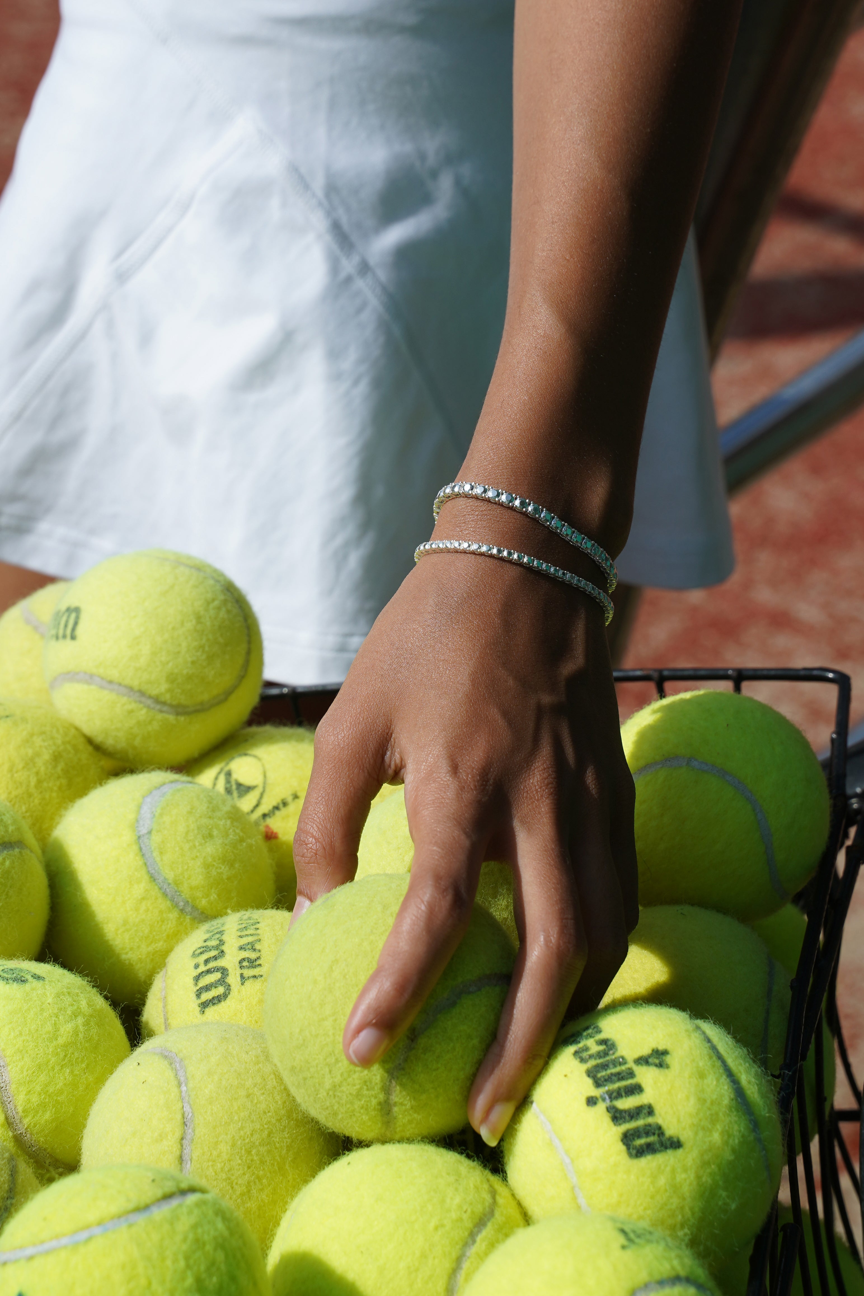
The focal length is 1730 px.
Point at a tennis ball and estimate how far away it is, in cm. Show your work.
Pixel: (649, 1129)
Edges: (527, 1098), (781, 1163)
Size in the image = sqrt((781 - 527)^2 + (1163 - 1098)^2) = 262 px
True size ≈ 6.6 cm
Distance from the camera = focal length * true size / size in the image = 1730 * 6.6 / 262 = 43.6 cm
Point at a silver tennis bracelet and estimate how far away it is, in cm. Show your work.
Pixel: (526, 558)
Edges: (435, 500), (617, 581)
Size in the image = sqrt((617 - 435)^2 + (581 - 500)^2) = 199 px
True size ≈ 5.5 cm
Distance from the camera = focal length * true size / size in the image = 1730 * 5.5 / 199 = 47.8 cm
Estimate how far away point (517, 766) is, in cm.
44.7
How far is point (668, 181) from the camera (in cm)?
50.3
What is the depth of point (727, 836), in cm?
54.4
